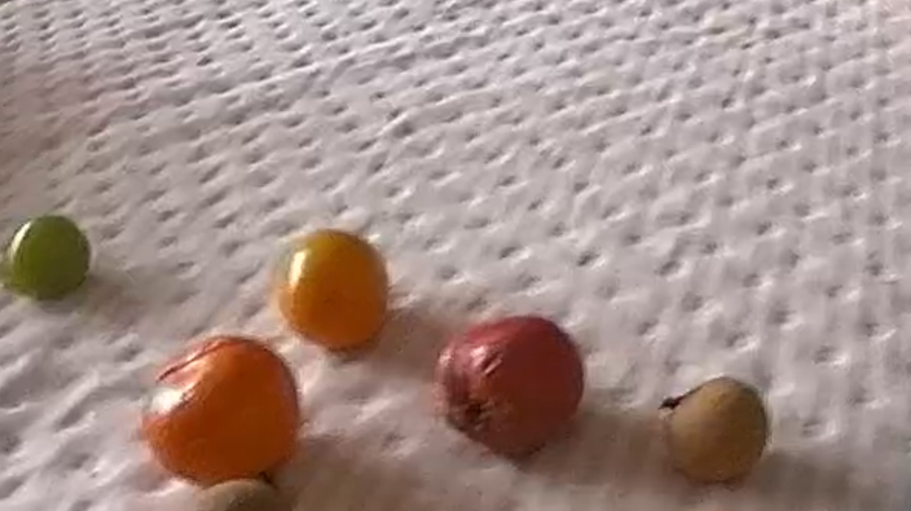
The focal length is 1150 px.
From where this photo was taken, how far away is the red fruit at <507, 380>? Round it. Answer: approximately 10 in
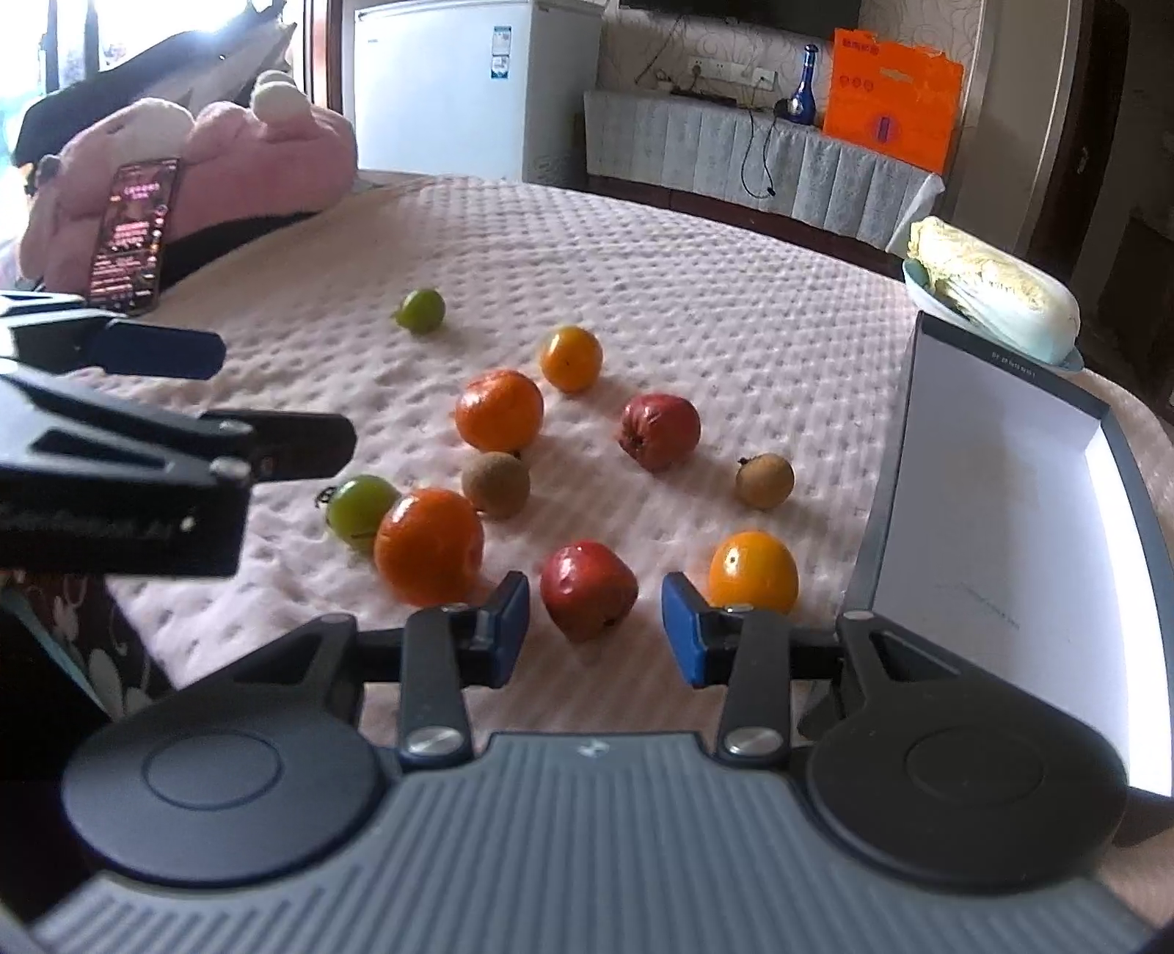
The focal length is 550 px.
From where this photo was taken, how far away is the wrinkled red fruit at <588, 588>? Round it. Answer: approximately 5 in
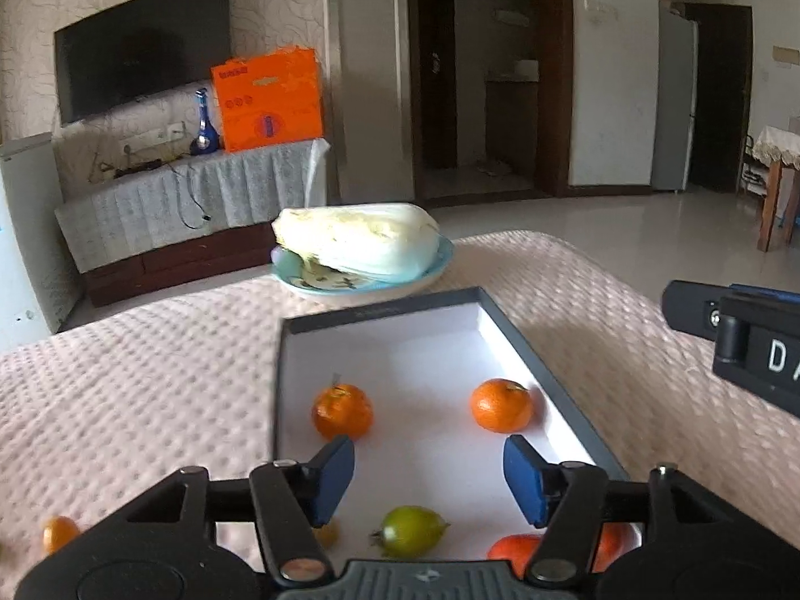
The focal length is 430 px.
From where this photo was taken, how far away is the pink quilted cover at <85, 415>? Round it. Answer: approximately 12 in
